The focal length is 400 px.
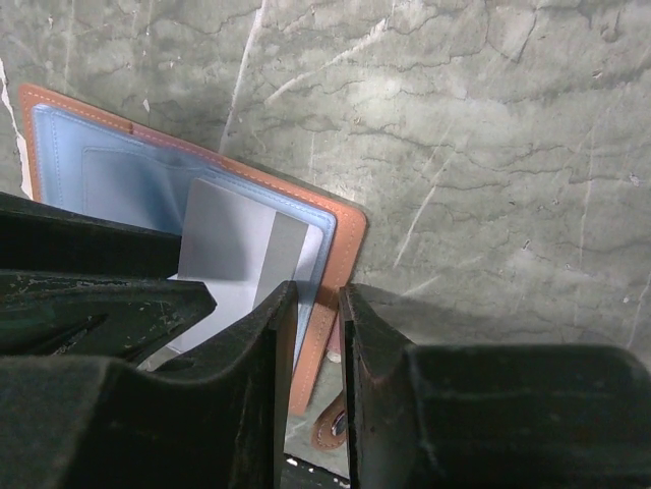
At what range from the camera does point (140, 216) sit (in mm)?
168

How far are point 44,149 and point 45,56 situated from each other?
0.126 feet

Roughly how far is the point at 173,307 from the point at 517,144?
0.120m

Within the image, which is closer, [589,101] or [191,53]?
[589,101]

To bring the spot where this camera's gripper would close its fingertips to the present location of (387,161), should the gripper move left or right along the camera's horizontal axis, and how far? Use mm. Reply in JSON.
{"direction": "right", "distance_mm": 20}

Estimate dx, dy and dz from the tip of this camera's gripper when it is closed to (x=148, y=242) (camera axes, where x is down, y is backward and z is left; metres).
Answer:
(-0.016, -0.003, 0.068)

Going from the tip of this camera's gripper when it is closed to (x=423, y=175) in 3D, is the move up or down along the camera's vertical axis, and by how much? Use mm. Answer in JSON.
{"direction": "up", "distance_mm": 37}

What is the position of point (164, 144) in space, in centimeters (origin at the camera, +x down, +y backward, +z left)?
(-3.8, -15.5, 6.6)

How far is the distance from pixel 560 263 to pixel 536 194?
0.075 feet

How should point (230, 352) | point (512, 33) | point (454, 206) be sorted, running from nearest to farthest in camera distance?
point (230, 352) → point (512, 33) → point (454, 206)

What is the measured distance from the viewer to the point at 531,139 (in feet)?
0.363

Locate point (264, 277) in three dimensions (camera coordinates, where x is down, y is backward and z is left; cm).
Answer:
(1.4, -15.6, 2.6)

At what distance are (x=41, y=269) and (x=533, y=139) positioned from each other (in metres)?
0.151

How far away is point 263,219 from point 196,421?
10.3cm

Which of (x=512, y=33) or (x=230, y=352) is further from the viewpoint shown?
(x=512, y=33)

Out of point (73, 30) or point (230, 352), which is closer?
point (230, 352)

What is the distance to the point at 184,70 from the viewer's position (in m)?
0.144

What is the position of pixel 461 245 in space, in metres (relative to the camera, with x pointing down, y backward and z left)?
(0.001, -0.129, -0.041)

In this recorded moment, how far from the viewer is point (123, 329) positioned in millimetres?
125

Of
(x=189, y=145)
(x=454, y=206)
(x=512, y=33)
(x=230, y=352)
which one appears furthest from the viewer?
(x=189, y=145)

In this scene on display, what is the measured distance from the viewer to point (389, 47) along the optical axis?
0.116 metres

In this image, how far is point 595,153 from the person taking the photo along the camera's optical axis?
10.6cm

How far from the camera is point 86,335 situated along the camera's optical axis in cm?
11.9

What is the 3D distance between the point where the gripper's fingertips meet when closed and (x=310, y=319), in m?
0.017

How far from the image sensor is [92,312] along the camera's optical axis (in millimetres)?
118

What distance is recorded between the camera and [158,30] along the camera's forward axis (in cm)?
14.2

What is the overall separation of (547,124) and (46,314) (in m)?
0.148
